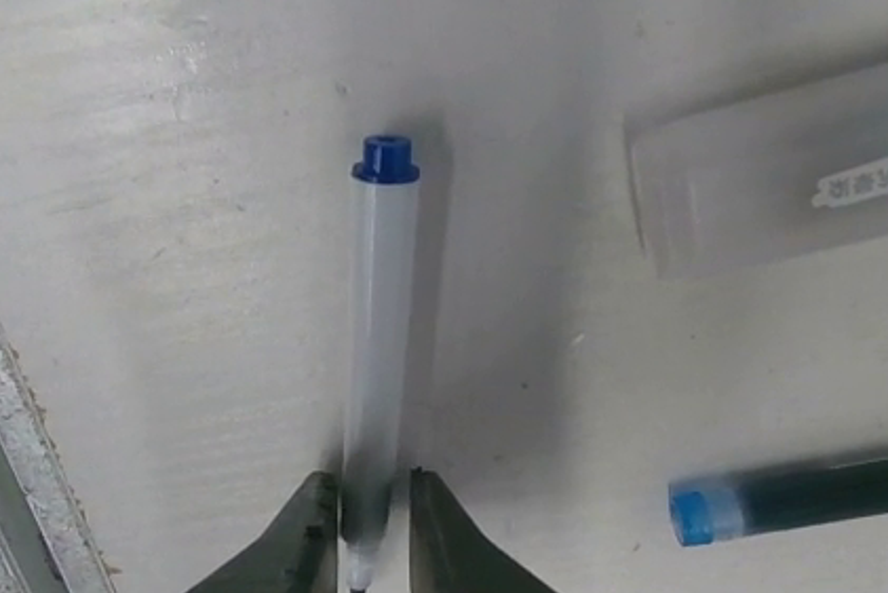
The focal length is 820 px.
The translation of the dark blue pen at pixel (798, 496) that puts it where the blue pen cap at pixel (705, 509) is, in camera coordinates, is 1.6 centimetres to the left, 0.3 centimetres down and 0.2 centimetres forward.
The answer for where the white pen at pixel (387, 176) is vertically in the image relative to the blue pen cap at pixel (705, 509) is up.
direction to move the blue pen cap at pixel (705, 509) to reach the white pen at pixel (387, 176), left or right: left
